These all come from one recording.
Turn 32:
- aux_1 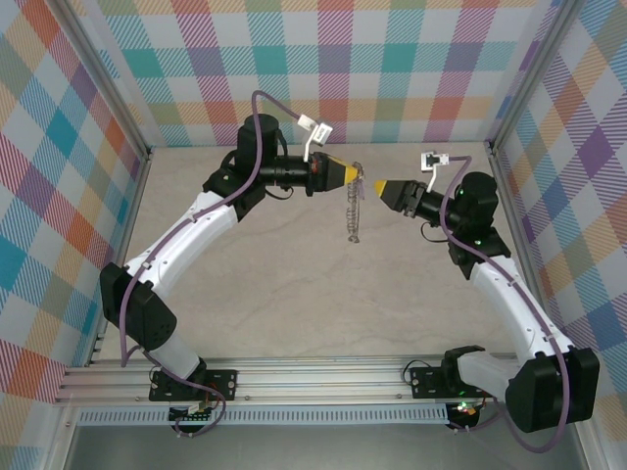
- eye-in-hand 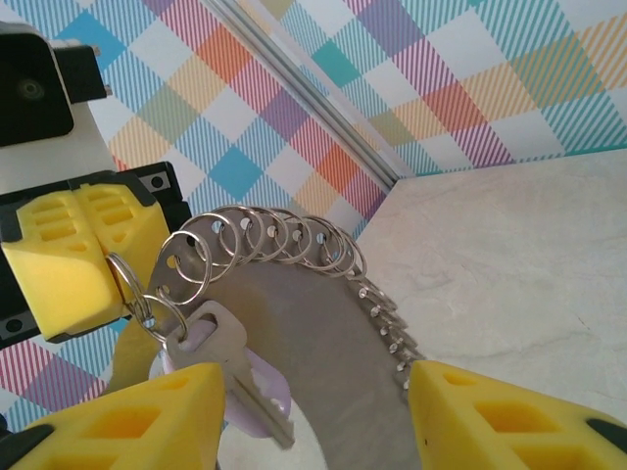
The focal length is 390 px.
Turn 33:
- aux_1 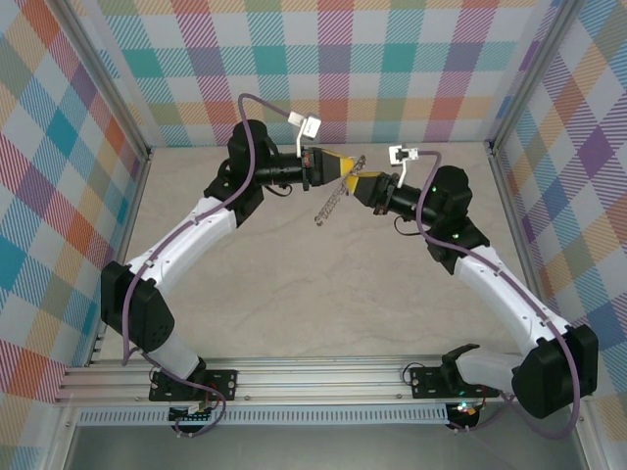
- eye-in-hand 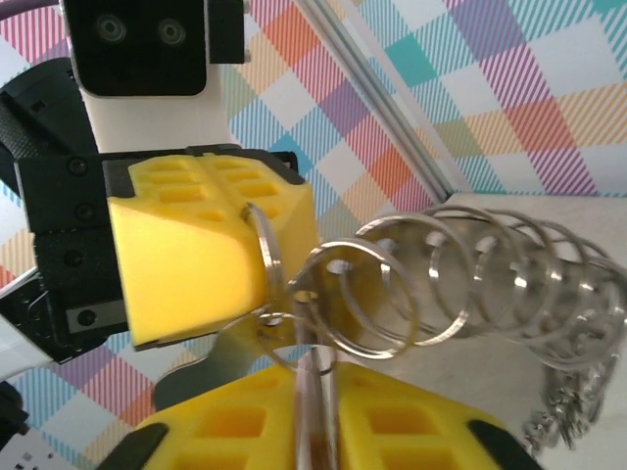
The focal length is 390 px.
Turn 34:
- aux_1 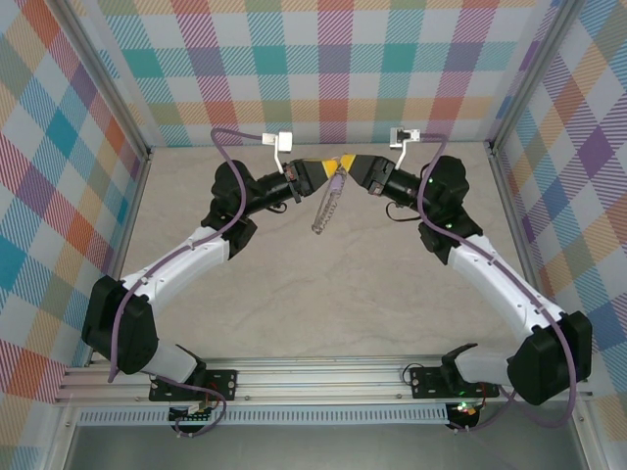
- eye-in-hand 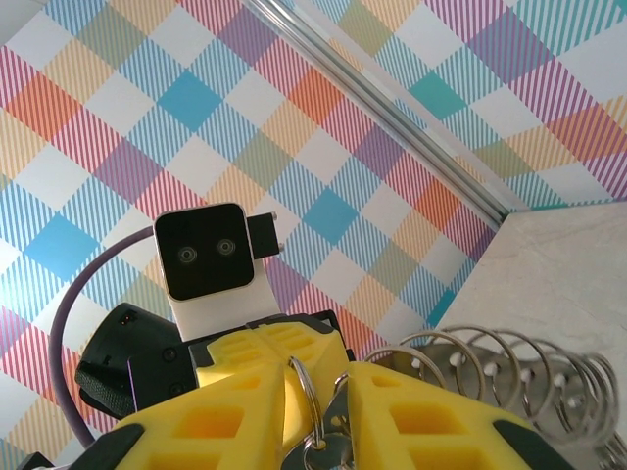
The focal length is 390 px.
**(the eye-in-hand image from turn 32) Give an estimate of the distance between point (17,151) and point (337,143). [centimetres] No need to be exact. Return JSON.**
{"answer_cm": 80}

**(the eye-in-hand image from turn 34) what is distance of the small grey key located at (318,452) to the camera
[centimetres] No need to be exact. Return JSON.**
{"answer_cm": 10}

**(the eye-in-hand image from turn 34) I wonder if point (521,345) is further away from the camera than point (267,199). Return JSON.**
{"answer": false}

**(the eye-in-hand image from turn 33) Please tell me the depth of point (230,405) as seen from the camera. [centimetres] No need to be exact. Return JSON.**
{"answer_cm": 7}

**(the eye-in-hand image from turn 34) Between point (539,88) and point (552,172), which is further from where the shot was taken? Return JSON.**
{"answer": "point (552,172)"}

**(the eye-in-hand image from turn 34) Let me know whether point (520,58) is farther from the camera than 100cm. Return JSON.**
{"answer": false}

